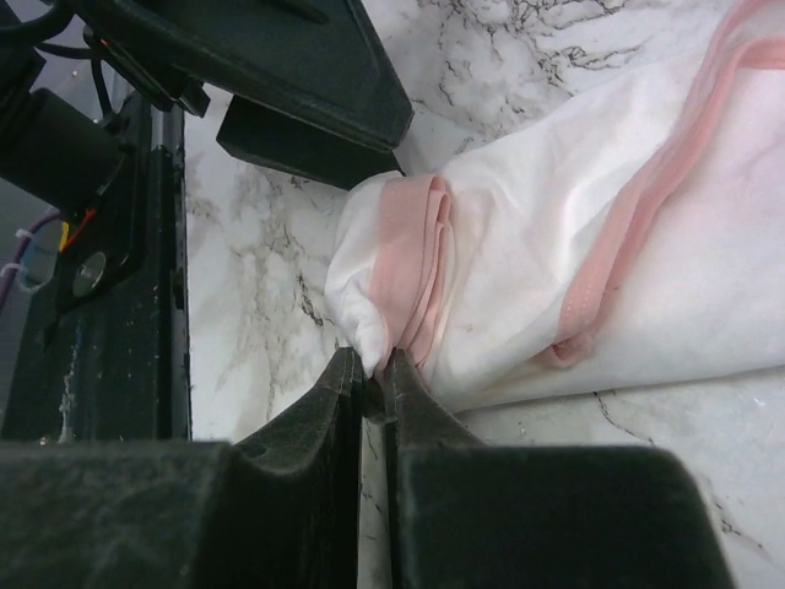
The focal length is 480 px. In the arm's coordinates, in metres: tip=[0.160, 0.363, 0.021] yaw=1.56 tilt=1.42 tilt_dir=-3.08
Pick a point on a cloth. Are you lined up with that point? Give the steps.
Cloth: pixel (597, 250)
Spot straight below the gripper: (377, 361)
Error right in the image ~ 0.069 m
Error up in the image ~ 0.009 m
Image right, in the arm's axes = (cos(yaw), sin(yaw)) = (cos(1.56), sin(1.56)) = (0.011, 1.000)
Image up, in the arm's axes = (-sin(yaw), cos(yaw)) = (-1.000, 0.011)
Move = error right * image right + error up * image up = 0.069 * (0.011, 1.000) + 0.009 * (-1.000, 0.011) = (-0.008, 0.069) m
New position = tip + move = (0.160, 0.363) + (-0.008, 0.069) = (0.152, 0.432) m
Distance to move = sqrt((-0.008)**2 + 0.069**2) = 0.069 m
Lined up (within 0.02 m)? 0.069 >= 0.02, so no
